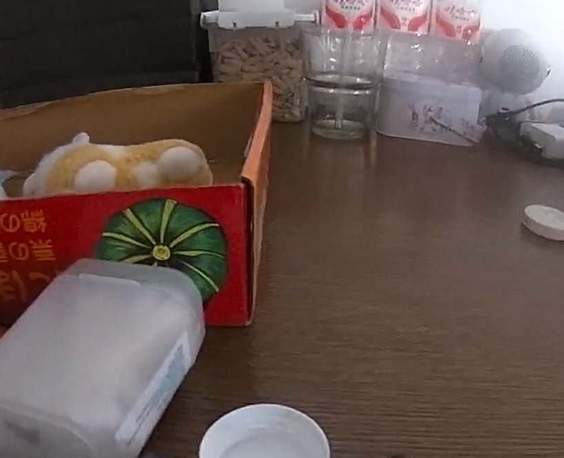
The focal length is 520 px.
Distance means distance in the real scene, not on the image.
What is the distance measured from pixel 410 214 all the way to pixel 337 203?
5.2cm

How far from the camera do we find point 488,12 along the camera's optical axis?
0.569 m

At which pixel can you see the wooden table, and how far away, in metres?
[449,327], 0.238 metres

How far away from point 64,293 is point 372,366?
0.432ft

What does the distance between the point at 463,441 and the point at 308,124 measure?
1.417 ft

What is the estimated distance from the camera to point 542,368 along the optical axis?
21.1 centimetres

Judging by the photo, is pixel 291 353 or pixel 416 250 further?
pixel 416 250

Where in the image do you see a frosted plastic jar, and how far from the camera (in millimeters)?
(86, 372), 151 millimeters

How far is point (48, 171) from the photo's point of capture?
0.288m

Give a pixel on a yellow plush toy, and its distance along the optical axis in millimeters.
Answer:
(120,165), 289 millimeters

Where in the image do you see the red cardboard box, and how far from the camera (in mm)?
(34, 258), 215 mm

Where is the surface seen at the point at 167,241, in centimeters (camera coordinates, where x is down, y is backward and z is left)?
(0.5, -21.3, 4.8)

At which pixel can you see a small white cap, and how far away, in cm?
(549, 221), 33.6 cm

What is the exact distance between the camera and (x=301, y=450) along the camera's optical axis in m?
0.142

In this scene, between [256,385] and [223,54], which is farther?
[223,54]

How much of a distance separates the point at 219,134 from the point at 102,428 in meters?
0.316

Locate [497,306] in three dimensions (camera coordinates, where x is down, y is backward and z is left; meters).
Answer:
(0.037, -0.256, -0.115)

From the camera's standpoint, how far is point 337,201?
36.9cm

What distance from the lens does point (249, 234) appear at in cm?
21.5

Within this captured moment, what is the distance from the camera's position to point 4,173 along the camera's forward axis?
0.386 meters

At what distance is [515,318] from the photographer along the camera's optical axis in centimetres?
24.6

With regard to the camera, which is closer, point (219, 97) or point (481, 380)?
point (481, 380)
